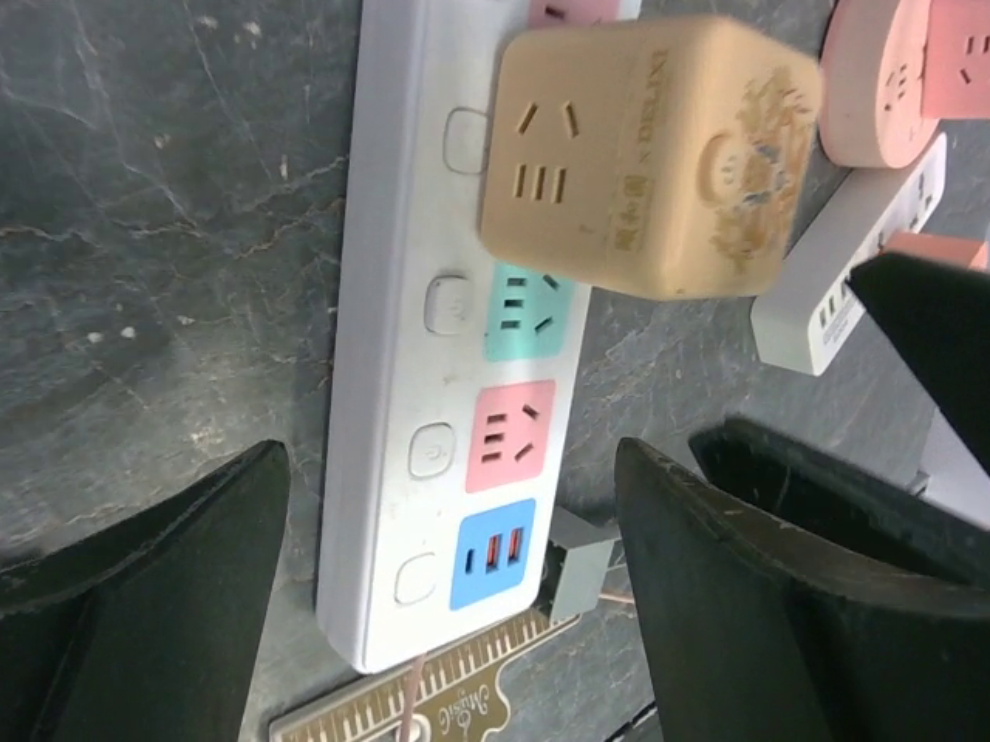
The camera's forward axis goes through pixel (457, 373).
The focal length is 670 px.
1. State the position of the pink adapter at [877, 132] relative to the fingertips of the gripper as x, y, z values in centimetres, with the camera axes being x right, y up, z backward.
(20.4, 13.4, -16.9)
2. Hey, could you tell me where the white power strip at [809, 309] sits relative to the gripper camera? Give me x, y, z in centimetres, with the axes defined as x right, y up, z backward.
(17.5, 3.1, -33.1)
